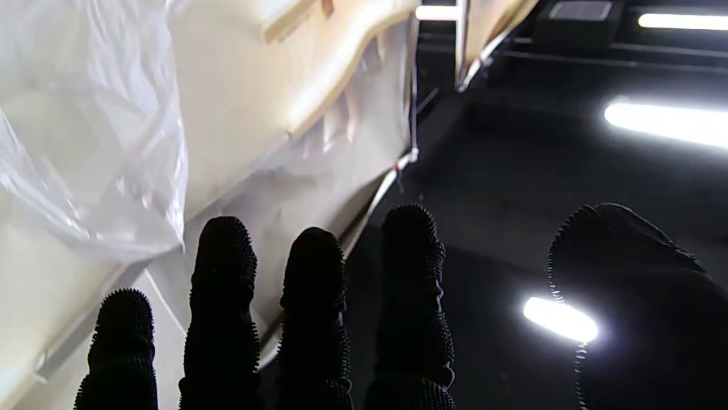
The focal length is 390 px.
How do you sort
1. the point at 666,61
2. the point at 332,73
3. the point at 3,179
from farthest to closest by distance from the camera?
the point at 666,61 > the point at 332,73 > the point at 3,179

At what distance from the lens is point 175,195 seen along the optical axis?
1.653 feet

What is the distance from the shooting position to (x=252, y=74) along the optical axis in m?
0.613

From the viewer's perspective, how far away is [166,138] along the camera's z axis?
478mm

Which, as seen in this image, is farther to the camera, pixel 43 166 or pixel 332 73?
pixel 332 73

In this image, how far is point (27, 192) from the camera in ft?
1.161

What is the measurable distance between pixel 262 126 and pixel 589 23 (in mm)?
3331

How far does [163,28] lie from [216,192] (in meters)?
0.243

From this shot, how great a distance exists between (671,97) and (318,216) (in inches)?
112.94

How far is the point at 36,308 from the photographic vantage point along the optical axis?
15.38 inches

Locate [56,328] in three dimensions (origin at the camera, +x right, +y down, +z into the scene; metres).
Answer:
(-0.375, 0.150, 0.419)

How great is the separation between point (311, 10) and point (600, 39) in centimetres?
315.6

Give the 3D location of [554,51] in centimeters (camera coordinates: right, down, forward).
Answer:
(149.9, -121.5, 333.5)

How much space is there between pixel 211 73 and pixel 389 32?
688 millimetres

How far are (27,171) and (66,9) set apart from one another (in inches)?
6.69

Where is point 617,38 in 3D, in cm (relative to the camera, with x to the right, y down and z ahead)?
(182.5, -120.7, 309.5)

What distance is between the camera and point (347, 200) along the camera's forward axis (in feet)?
3.538

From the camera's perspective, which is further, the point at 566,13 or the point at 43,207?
the point at 566,13

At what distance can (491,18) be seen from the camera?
1.893 m

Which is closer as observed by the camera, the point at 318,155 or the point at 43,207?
the point at 43,207

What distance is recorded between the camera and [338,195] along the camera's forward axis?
1036 millimetres

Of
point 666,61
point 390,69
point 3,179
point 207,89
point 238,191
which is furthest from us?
point 666,61

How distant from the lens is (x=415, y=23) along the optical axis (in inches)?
48.99
